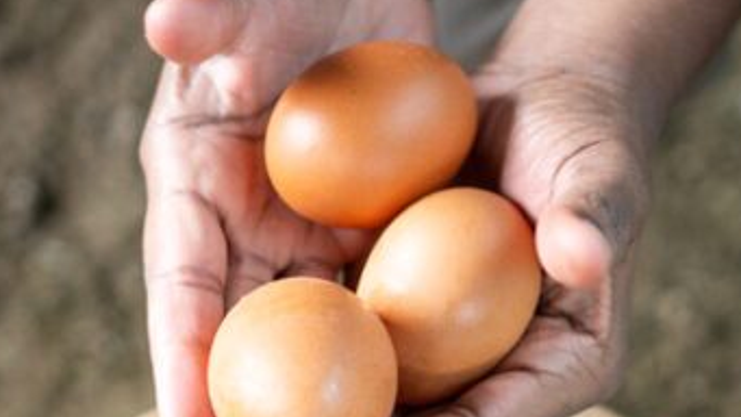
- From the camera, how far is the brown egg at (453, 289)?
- 69.6 cm.
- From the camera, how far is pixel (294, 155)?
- 71.9 cm.
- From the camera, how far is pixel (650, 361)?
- 99.6 cm.
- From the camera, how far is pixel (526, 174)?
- 72.8 cm.
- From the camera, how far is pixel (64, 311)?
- 99.1 cm.
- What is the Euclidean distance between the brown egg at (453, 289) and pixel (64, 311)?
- 33.5 cm.
